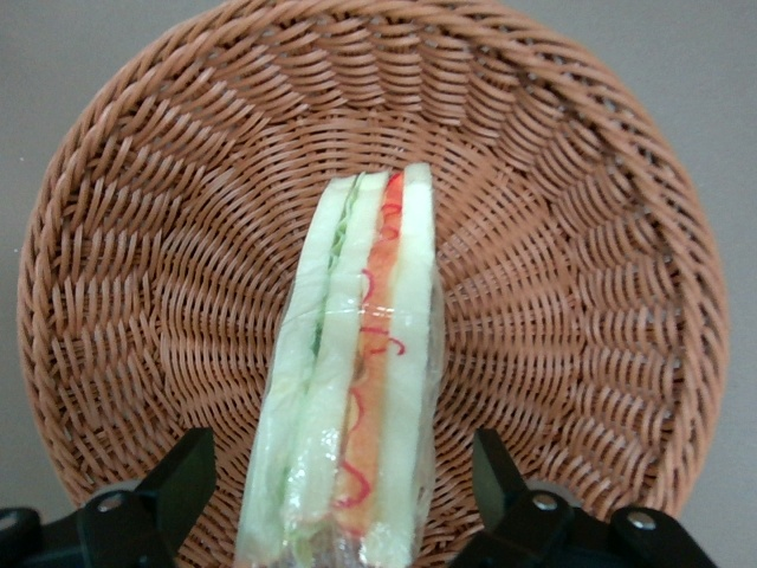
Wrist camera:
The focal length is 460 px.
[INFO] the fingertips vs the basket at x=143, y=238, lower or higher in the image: lower
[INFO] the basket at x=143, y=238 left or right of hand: left
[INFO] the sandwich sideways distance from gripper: right by 0.8 centimeters
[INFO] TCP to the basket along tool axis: 7.6 centimeters
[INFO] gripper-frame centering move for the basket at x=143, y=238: left by 10.6 centimeters, up by 6.7 centimeters
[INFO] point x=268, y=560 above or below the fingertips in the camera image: below
